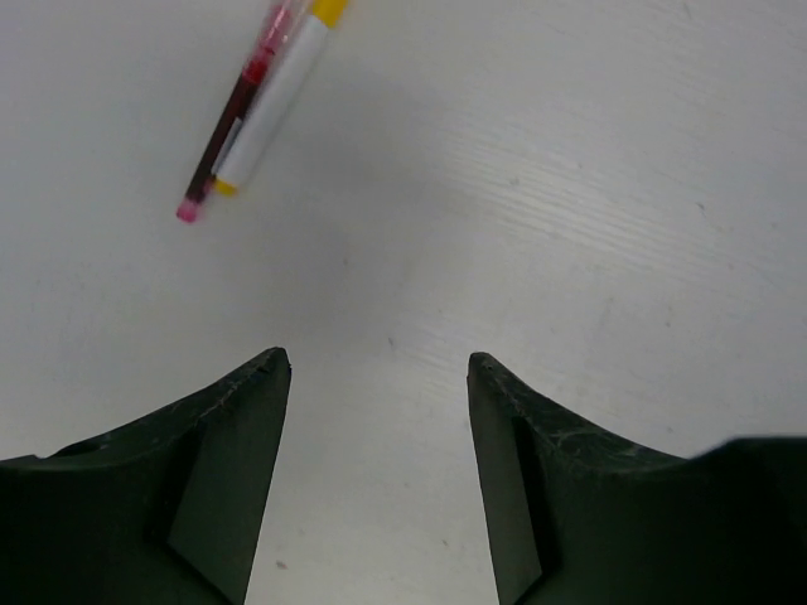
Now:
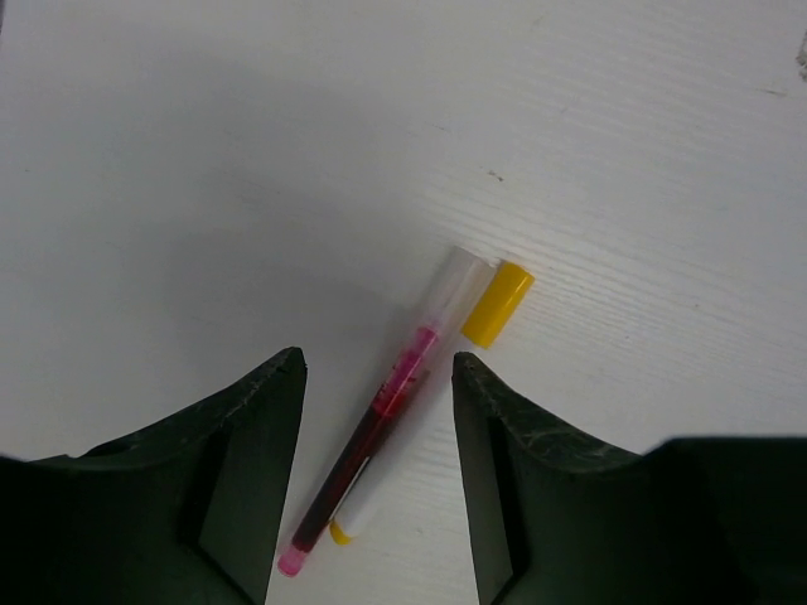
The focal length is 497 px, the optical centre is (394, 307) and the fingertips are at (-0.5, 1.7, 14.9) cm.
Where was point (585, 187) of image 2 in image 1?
out of view
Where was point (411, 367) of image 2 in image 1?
[267, 37]
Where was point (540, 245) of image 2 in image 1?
out of view
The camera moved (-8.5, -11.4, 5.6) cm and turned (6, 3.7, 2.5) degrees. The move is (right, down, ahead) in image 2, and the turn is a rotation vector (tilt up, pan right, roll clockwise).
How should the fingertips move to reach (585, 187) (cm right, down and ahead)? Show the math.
Match in image 1: out of view, so can't triangulate
Depth by eye ≈ 16.9 cm
Right of the camera = (x − centre x) × depth ÷ focal length = (585 − 394) × 16.9 ÷ 497 = 6.5 cm
Down from the camera = (y − centre y) × depth ÷ focal length = (187 − 307) × 16.9 ÷ 497 = -4.1 cm
From the fingertips = (right, down, depth) − fingertips = (6.5, -4.1, 16.9) − (-0.5, 1.7, 14.9) = (7.0, -5.8, 2.0) cm
Between the fingers? no
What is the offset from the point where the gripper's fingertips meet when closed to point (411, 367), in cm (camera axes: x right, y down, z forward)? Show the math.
Match in image 1: (267, 37)
Lens distortion: small
Without the rotation = (267, 37) rotated by (-6, -3.7, -2.5) degrees = (229, 103)
Disparity in y = 103 − 367 = -264 px
Pixels from centre = 103 − 307 = -204 px
Depth = (focal length × move down − pixels from centre × move ahead) ÷ disparity = (497 × (-11.4) − (-204) × 5.6) ÷ (-264) = (-5665.8 − (-1142.4)) ÷ (-264) = -4523.4 ÷ (-264) = 17.1 cm
Right of the camera = (x − centre x) × depth ÷ focal length = (411 − 394) × 17.1 ÷ 497 = 0.6 cm
Down from the camera = (y − centre y) × depth ÷ focal length = (367 − 307) × 17.1 ÷ 497 = 2.1 cm
From the fingertips = (right, down, depth) − fingertips = (0.6, 2.1, 17.1) − (-0.5, 1.7, 14.9) = (1.1, 0.4, 2.2) cm
Between the fingers? no
